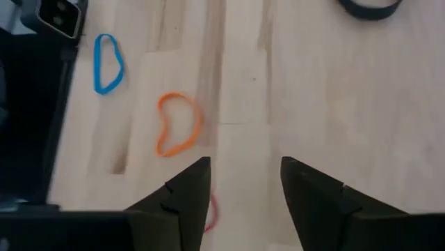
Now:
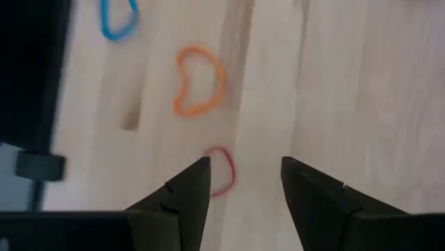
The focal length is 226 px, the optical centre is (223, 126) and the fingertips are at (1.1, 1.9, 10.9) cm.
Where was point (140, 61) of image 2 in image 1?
[126, 109]
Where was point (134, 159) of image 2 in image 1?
[121, 202]
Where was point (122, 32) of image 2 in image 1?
[111, 86]
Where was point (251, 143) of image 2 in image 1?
[231, 178]
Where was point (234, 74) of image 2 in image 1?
[210, 113]
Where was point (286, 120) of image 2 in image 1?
[262, 153]
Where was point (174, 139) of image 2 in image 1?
[158, 179]
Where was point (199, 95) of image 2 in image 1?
[179, 134]
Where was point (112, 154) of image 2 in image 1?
[101, 199]
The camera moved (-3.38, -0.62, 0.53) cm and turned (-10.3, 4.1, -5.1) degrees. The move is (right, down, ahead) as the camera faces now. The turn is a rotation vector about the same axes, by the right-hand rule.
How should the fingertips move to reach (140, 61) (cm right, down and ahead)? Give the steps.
Match in image 1: (126, 109)
Lens distortion: small
Without the rotation = (126, 109) rotated by (10.3, -4.1, 5.1) degrees = (106, 56)
Shift in x = 106 - 140 = -34 px
Pixels from centre = 106 - 223 = -117 px
Depth = (focal length × move right - pixels from centre × move ahead) / shift = (226 × (-3.38) - (-117) × 0.53) / (-34) = (-763.88 - (-62.01)) / (-34) = -701.87 / (-34) = 20.6 cm
Right of the camera ≈ -7.7 cm
Down from the camera ≈ -6.0 cm
From the fingertips = (right, down, depth) - fingertips = (-7.7, -6.0, 20.6) - (1.1, 1.9, 10.9) = (-8.8, -7.9, 9.7) cm
Between the fingers? no
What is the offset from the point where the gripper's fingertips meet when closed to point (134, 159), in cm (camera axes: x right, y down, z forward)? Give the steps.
Match in image 1: (121, 202)
Lens distortion: small
Without the rotation = (121, 202) rotated by (10.3, -4.1, 5.1) degrees = (101, 151)
Shift in x = 101 - 134 = -33 px
Pixels from centre = 101 - 223 = -122 px
Depth = (focal length × move right - pixels from centre × move ahead) / shift = (226 × (-3.38) - (-122) × 0.53) / (-33) = (-763.88 - (-64.66)) / (-33) = -699.22 / (-33) = 21.2 cm
Right of the camera = (x - centre x) × depth / focal length = (134 - 223) × 21.2 / 226 = -8.3 cm
Down from the camera = (y - centre y) × depth / focal length = (159 - 126) × 21.2 / 226 = 3.1 cm
From the fingertips = (right, down, depth) - fingertips = (-8.3, 3.1, 21.2) - (1.1, 1.9, 10.9) = (-9.4, 1.2, 10.3) cm
Between the fingers? no
